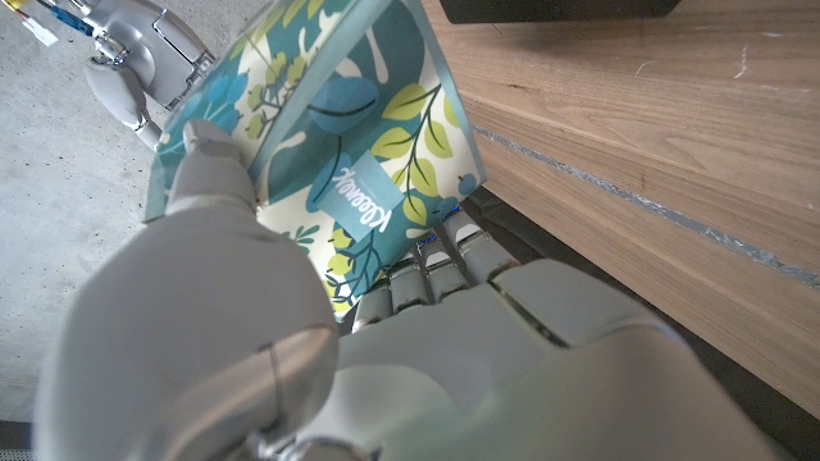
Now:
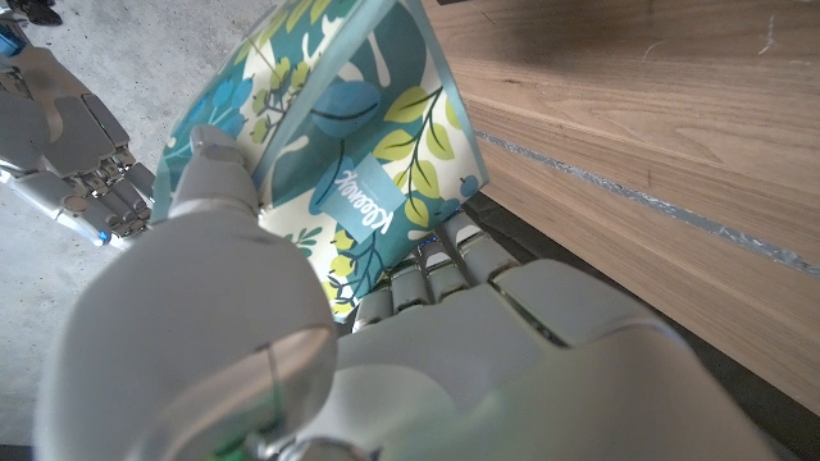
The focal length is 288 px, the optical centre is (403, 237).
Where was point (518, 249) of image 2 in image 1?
[519, 245]
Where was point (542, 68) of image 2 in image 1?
[545, 76]
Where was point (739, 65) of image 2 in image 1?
[718, 86]
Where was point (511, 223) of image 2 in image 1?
[514, 219]
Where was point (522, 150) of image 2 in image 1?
[525, 150]
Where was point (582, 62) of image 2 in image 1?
[581, 73]
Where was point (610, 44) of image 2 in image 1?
[607, 59]
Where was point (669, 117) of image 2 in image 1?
[659, 127]
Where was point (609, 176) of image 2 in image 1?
[606, 177]
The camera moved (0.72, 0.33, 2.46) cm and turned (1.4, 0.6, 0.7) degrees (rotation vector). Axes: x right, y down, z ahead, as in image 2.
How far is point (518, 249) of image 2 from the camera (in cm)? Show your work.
In image 1: (519, 245)
Lens distortion: small
Corrected for the turn = (519, 245) rotated by (-1.4, -0.6, -0.7) degrees = (516, 251)
Shift in x = 516 − 518 = -2 px, too small to triangulate
Depth ≈ 65.6 cm
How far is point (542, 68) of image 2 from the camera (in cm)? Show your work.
In image 1: (545, 76)
Lens distortion: small, but non-square pixels can throw off triangulation
Depth ≈ 29.3 cm
